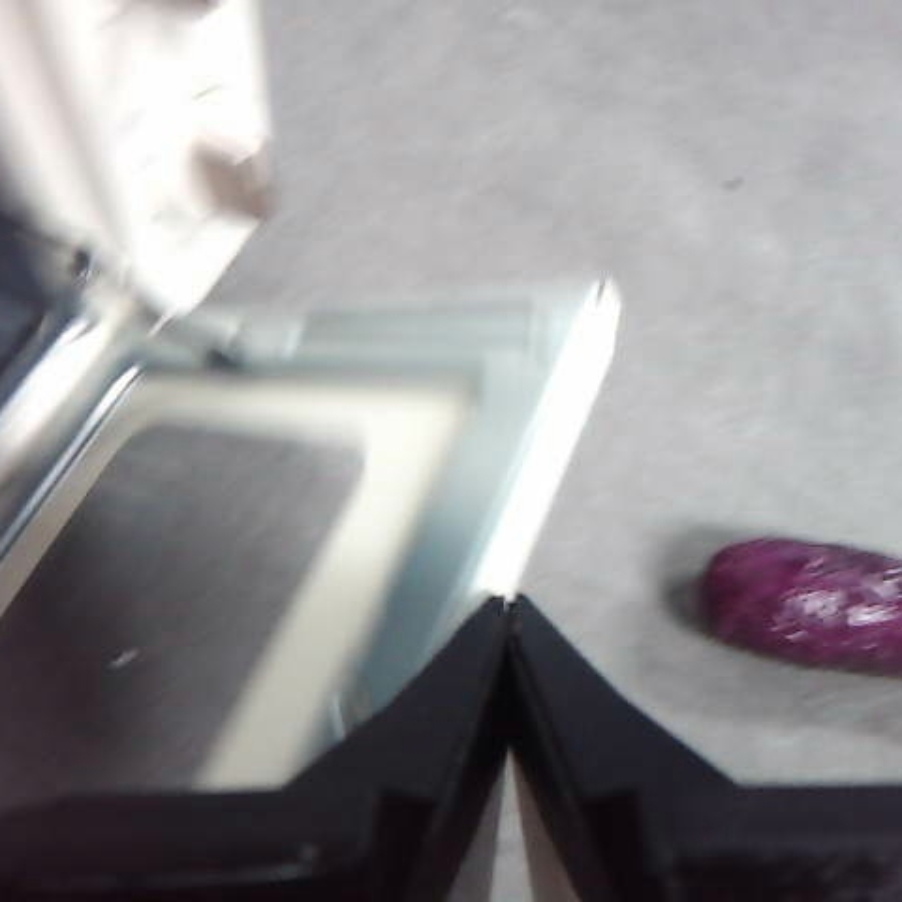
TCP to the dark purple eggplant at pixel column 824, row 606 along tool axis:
12.2 centimeters.
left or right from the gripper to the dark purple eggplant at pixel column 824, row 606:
Right.
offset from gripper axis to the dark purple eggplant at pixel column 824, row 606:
Right: 9.5 centimeters and down: 6.4 centimeters.
